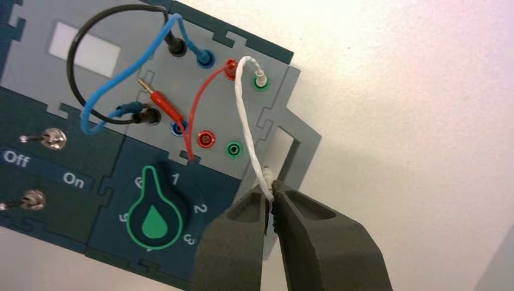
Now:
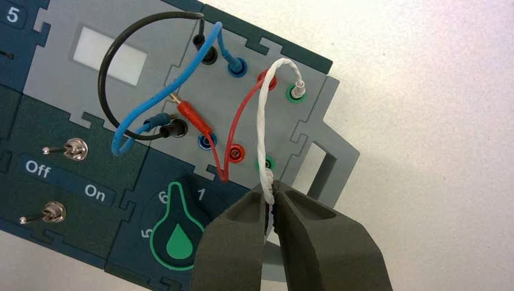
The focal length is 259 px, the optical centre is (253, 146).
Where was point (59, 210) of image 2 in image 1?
[38, 197]
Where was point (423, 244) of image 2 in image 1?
[391, 225]
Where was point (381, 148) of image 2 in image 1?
[349, 136]
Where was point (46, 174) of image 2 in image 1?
[26, 164]
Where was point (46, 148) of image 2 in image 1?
[23, 137]
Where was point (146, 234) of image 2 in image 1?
[124, 218]
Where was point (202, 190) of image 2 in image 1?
[176, 175]
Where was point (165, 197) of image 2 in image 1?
[141, 182]
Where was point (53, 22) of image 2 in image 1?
[28, 18]
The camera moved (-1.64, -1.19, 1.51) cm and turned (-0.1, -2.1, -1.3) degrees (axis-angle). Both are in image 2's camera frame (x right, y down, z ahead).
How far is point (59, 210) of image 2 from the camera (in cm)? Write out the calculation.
Same point in image 1: (38, 197)
Lens distortion: small
With the camera's turn undone = (38, 197) rotated by (0.1, 2.1, 1.3) degrees = (53, 190)
Parallax in y = 190 - 210 = -20 px
Pixels from centre = 190 - 146 = 44 px
Depth = (focal length · move down - pixels from centre · move ahead) / parallax = (259 · (-1.19) - 44 · 1.51) / (-20) = (-308.21 - 66.44) / (-20) = -374.65 / (-20) = 18.7 cm
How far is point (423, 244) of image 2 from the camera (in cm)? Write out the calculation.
Same point in image 1: (391, 225)
Lens distortion: small
With the camera's turn undone = (391, 225) rotated by (0.1, 2.1, 1.3) degrees = (401, 229)
Parallax in x = 401 - 423 = -22 px
Pixels from centre = 401 - 253 = 148 px
Depth = (focal length · move right - pixels from centre · move ahead) / parallax = (259 · (-1.64) - 148 · 1.51) / (-22) = (-424.76 - 223.48) / (-22) = -648.24 / (-22) = 29.5 cm
